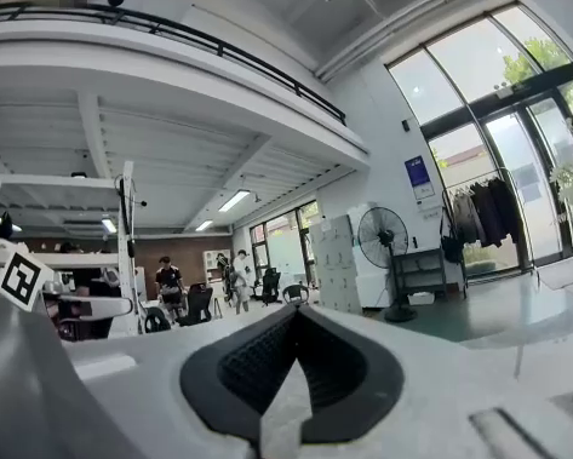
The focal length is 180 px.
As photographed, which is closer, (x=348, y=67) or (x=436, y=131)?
(x=436, y=131)

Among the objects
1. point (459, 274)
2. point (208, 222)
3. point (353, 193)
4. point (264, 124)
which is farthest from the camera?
point (208, 222)

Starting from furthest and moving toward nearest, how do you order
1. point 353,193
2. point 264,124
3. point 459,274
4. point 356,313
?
1. point 353,193
2. point 356,313
3. point 459,274
4. point 264,124

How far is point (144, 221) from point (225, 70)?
5002 millimetres

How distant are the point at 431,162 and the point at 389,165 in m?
0.71

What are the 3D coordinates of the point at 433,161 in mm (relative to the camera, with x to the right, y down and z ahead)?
(2271, -1030, 2228)

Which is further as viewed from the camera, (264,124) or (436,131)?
(436,131)

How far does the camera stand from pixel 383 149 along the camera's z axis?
2.83 metres

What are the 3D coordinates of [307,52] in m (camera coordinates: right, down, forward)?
(0.387, -3.830, 2.946)

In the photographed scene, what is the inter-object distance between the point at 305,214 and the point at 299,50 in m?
3.84

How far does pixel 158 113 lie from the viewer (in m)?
1.55

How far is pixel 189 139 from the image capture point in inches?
81.82

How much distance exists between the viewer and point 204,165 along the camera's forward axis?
271.6 cm

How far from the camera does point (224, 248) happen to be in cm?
570.1

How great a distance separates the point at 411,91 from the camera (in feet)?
8.08

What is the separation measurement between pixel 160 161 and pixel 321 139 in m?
2.36

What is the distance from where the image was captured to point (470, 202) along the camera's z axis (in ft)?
5.63

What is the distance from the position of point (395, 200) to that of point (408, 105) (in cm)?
175.8

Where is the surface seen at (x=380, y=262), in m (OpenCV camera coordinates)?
(1.247, 0.450, 2.243)

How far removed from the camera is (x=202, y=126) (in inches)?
75.20

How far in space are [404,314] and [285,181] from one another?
3250 millimetres

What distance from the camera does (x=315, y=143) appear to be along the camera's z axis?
7.095ft
